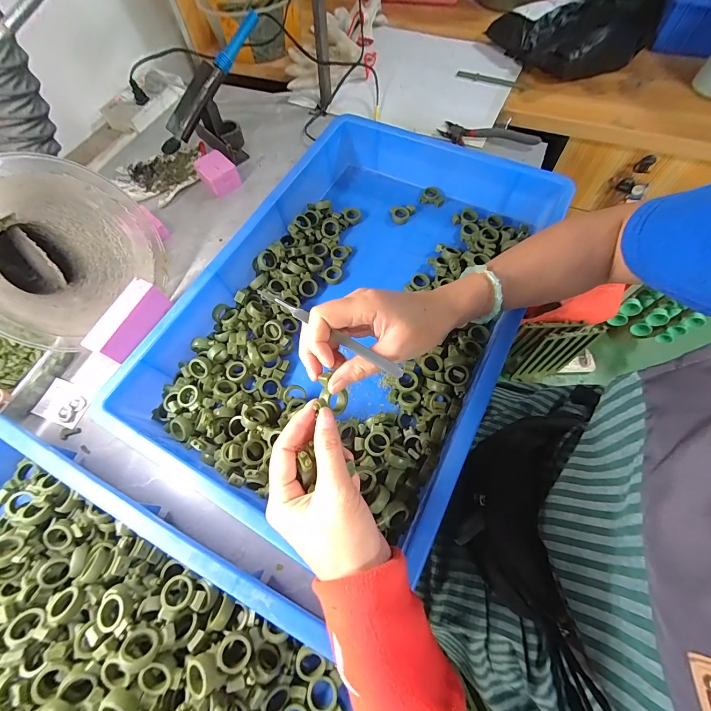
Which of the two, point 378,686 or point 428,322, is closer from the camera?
point 378,686

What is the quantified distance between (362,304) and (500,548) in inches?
12.41

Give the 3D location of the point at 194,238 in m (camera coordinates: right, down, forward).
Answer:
(-0.273, -0.199, 0.555)

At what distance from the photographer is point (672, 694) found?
188 millimetres

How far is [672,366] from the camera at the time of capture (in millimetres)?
241

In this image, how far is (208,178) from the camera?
22.64 inches

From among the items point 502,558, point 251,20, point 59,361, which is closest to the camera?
point 502,558

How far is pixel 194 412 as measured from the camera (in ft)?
1.253

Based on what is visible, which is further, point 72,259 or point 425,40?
point 425,40

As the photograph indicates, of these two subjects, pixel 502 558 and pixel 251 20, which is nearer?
pixel 502 558

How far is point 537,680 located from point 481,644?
6.0 cm

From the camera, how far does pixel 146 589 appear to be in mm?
307

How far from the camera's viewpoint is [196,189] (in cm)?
60.3

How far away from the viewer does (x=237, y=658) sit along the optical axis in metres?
0.282

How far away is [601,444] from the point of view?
0.315 meters

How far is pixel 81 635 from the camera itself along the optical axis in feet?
0.899

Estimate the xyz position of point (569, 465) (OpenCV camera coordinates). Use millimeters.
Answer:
(222, 114, 339)

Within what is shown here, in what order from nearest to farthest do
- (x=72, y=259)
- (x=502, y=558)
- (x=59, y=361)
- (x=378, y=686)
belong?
(x=378, y=686)
(x=502, y=558)
(x=59, y=361)
(x=72, y=259)

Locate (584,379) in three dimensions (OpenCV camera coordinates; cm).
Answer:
(82.8, 8.6, 118.1)

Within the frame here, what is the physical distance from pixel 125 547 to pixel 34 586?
0.085 metres

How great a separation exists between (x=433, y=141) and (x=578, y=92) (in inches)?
16.72

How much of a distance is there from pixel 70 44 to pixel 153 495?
896mm

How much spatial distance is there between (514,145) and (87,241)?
0.729m
